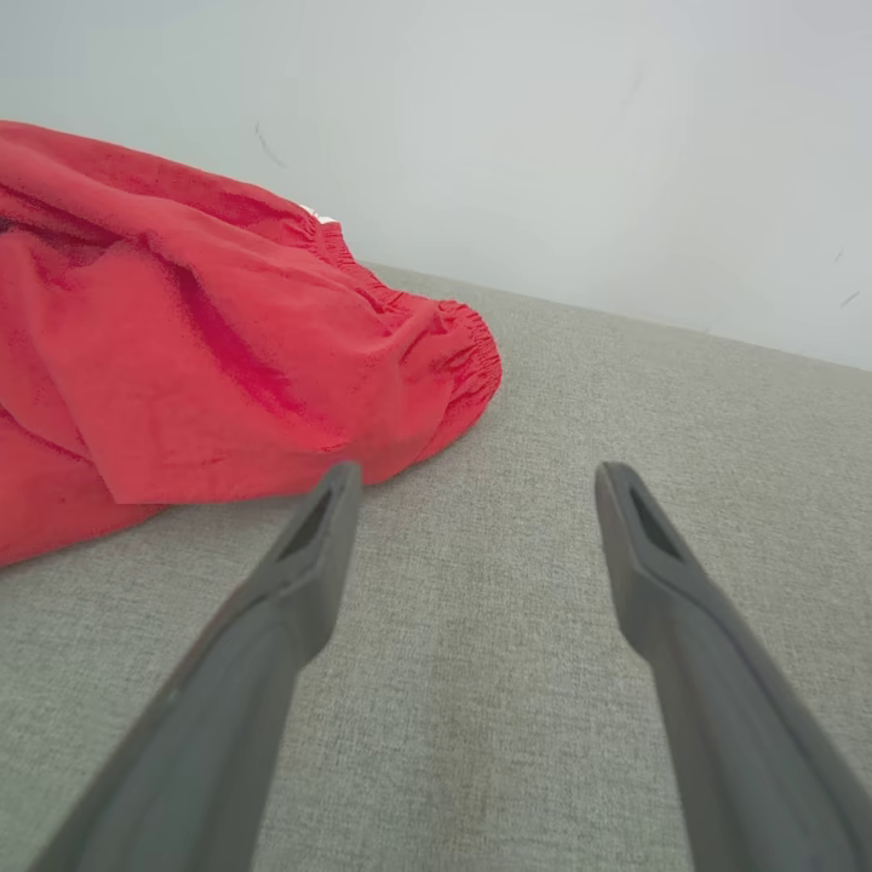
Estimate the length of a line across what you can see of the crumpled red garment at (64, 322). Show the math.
Actual size ≈ 14.6 cm
Opposite edges: (15, 123), (116, 531)
Apparent size = √((116 − 15)² + (531 − 123)²) = 420 px
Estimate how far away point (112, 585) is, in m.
0.191
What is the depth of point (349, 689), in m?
0.178
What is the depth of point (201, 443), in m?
0.178
